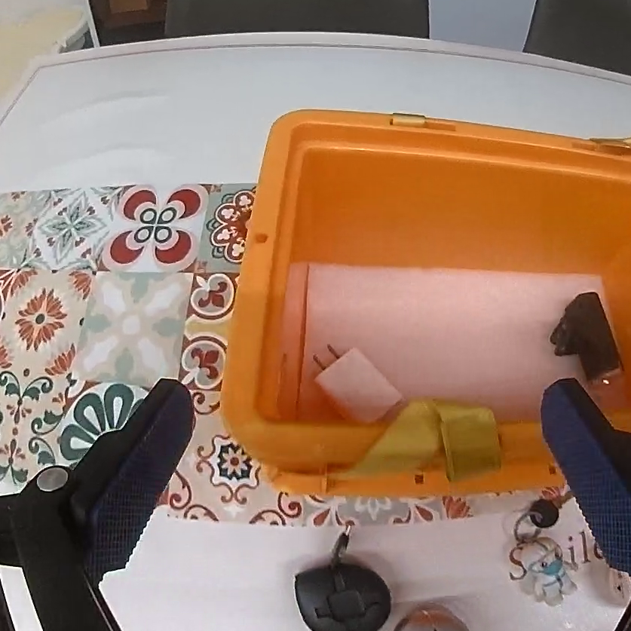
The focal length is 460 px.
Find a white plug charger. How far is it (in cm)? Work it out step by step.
Position in the image: (358, 386)
Endpoints: (339, 408), (379, 370)
Size in pixels = √((379 − 339)² + (408 − 370)²) = 55 px
Actual size ≈ 3.5 cm
Depth = focal length × actual size / size in pixels = 460 × 3.5 / 55 = 29.3 cm
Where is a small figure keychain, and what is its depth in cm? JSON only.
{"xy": [546, 563], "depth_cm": 23.4}
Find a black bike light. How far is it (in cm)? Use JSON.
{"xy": [588, 344], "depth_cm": 31.5}
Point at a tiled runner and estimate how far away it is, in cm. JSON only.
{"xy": [19, 318], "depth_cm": 31.7}
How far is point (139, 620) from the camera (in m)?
0.20
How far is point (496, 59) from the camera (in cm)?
60.5
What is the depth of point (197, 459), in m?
0.28
